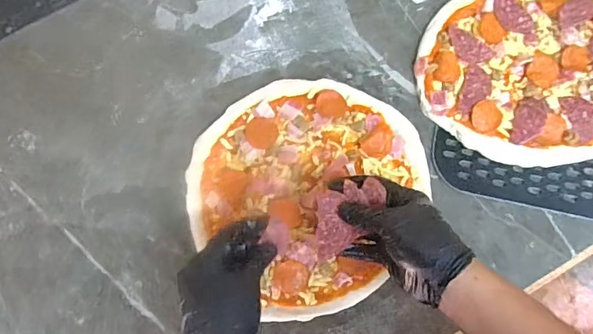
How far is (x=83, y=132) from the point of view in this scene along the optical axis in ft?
1.958

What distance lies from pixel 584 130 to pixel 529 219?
0.410 feet

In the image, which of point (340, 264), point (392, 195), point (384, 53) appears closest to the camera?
point (392, 195)

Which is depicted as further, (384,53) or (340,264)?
(384,53)

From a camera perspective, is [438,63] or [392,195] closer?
[392,195]

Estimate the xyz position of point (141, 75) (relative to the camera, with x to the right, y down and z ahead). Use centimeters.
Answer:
(-19.5, -11.5, 61.0)

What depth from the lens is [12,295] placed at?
1.793 feet

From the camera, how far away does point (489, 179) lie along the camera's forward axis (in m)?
0.553

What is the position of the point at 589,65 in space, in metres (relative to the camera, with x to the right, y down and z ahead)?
(0.360, -0.123, 0.572)

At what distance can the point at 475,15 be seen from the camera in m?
0.595

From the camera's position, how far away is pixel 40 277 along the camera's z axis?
21.60 inches

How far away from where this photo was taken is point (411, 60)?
596 millimetres

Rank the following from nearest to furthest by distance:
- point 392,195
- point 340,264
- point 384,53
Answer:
1. point 392,195
2. point 340,264
3. point 384,53

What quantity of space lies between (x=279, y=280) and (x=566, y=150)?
0.372 m

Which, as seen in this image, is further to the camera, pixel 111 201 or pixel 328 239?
pixel 111 201

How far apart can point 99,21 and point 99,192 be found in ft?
0.743

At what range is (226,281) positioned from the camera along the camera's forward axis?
423mm

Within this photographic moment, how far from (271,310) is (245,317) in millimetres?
119

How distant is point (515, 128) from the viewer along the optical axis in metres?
0.554

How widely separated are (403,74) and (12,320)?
550mm

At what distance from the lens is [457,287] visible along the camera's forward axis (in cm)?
38.8

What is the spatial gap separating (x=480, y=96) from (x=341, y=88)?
0.168 m

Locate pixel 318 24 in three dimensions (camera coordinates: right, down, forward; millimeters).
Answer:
(29, -181, 615)
